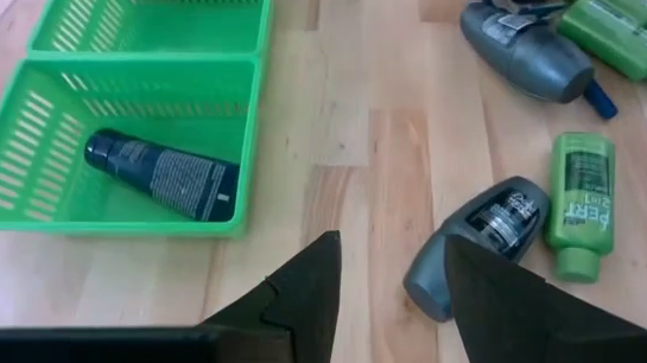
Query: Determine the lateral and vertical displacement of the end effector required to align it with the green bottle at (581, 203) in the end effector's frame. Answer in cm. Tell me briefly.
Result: Go 12.6 cm to the right and 3.7 cm down.
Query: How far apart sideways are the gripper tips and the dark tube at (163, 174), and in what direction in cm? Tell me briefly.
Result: Close to 13.0 cm to the left.
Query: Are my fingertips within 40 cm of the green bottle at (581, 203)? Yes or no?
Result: yes
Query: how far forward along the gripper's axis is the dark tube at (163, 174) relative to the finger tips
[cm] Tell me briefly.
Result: That'd be 12.4 cm.
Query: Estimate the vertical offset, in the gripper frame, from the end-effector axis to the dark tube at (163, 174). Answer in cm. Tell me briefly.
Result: Shift 2.0 cm down.
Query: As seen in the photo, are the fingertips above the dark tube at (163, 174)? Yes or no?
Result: No.
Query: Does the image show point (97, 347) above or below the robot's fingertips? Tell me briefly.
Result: In the image, point (97, 347) is below the robot's fingertips.
